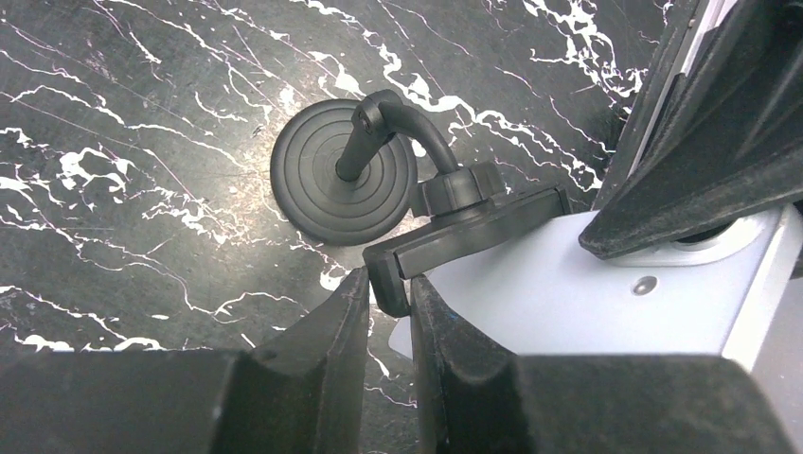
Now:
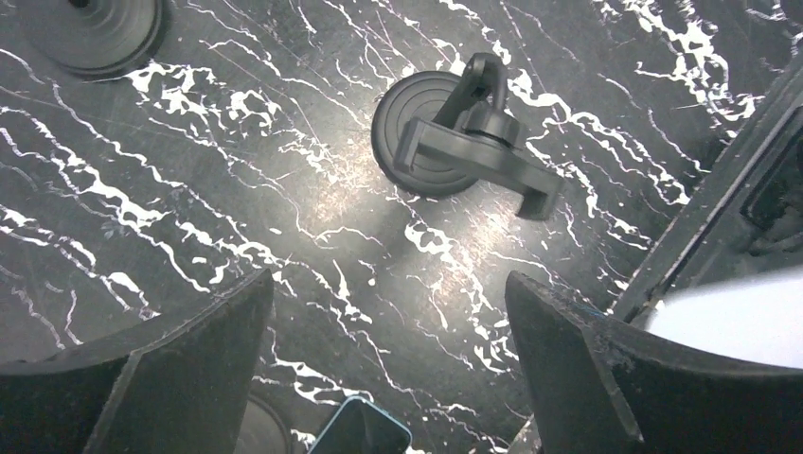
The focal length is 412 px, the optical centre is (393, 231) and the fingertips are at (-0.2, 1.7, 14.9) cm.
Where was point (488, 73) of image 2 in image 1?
[387, 113]
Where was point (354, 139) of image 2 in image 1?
[237, 186]
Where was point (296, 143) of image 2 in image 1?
[164, 204]
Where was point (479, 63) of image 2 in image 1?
[378, 109]
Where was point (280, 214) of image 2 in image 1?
[162, 294]
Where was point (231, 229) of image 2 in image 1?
[99, 328]
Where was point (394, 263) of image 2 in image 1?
[315, 319]
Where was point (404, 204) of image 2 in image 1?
[313, 250]
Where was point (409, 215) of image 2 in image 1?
[321, 261]
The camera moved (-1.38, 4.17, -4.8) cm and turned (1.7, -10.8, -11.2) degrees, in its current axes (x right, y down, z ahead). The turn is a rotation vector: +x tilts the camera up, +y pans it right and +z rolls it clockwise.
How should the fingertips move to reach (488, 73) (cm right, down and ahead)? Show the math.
In image 1: (387, 113)
Lens distortion: small
Without the rotation = (387, 113) rotated by (-1.7, 10.8, 11.2) degrees = (487, 133)
Shift in y = 133 - 73 = 60 px
Pixels from centre = 133 - 231 = -98 px
Depth = (focal length × move down - pixels from centre × move ahead) / shift = (412 × 4.17 - (-98) × (-4.8)) / 60 = (1718.04 - 470.4) / 60 = 1247.64 / 60 = 20.8 cm
Right of the camera = (x - centre x) × depth / focal length = (488 - 393) × 20.8 / 412 = 4.8 cm
Down from the camera = (y - centre y) × depth / focal length = (73 - 231) × 20.8 / 412 = -8.0 cm
From the fingertips = (right, down, depth) - fingertips = (4.8, -8.0, 20.8) - (-0.2, 1.7, 14.9) = (5.0, -9.7, 5.9) cm
Would closing now pinch that exact spot? no
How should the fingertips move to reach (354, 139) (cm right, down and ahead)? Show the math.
In image 1: (237, 186)
Lens distortion: small
Without the rotation = (237, 186) rotated by (-1.7, 10.8, 11.2) degrees = (330, 180)
Shift in y = 180 - 139 = 41 px
Pixels from centre = 180 - 231 = -51 px
Depth = (focal length × move down - pixels from centre × move ahead) / shift = (412 × 4.17 - (-51) × (-4.8)) / 41 = (1718.04 - 244.8) / 41 = 1473.24 / 41 = 35.9 cm
Right of the camera = (x - centre x) × depth / focal length = (354 - 393) × 35.9 / 412 = -3.4 cm
Down from the camera = (y - centre y) × depth / focal length = (139 - 231) × 35.9 / 412 = -8.0 cm
From the fingertips = (right, down, depth) - fingertips = (-3.4, -8.0, 35.9) - (-0.2, 1.7, 14.9) = (-3.2, -9.7, 21.0) cm
Would closing now pinch that exact spot? no
